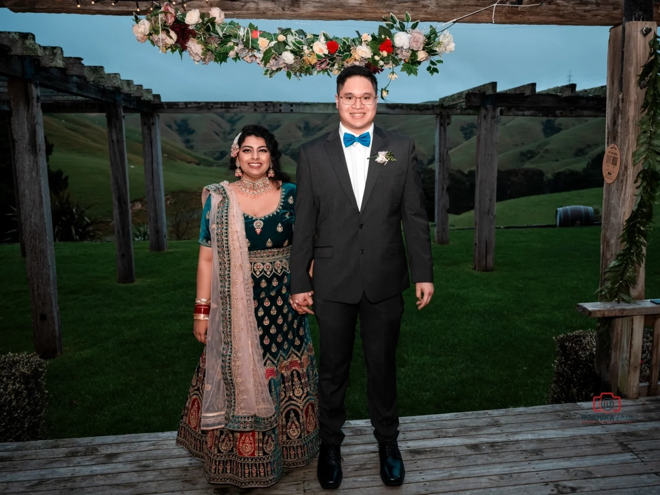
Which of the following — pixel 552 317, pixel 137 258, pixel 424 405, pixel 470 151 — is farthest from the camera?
pixel 470 151

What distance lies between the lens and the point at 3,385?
12.9 ft

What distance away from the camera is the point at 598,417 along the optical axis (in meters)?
3.68

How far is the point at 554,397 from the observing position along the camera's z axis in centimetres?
478

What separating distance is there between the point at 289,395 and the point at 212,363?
511 mm

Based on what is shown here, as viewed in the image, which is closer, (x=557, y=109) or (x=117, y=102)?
(x=117, y=102)

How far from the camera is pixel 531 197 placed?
30958 millimetres

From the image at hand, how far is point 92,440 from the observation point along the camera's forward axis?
3442 mm

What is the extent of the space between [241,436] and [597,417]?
8.26 feet

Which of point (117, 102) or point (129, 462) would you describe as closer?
point (129, 462)

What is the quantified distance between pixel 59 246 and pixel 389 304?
13.9 meters

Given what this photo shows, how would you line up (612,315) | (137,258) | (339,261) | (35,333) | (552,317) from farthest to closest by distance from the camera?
(137,258)
(552,317)
(35,333)
(612,315)
(339,261)

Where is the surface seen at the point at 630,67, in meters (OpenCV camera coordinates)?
(2.23, -1.34, 3.85)

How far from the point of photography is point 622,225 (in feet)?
13.1

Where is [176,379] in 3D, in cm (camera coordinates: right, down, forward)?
(-168, 144, 565)

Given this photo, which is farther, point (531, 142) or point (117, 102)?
point (531, 142)

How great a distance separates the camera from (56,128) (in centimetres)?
6092

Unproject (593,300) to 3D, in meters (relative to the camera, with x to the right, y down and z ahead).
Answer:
(4.16, 0.84, 8.17)

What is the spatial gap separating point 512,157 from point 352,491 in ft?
214

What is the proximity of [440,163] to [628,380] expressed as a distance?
10.4 metres

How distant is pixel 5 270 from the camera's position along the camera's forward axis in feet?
36.6

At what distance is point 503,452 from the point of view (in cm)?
324

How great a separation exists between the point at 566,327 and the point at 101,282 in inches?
329
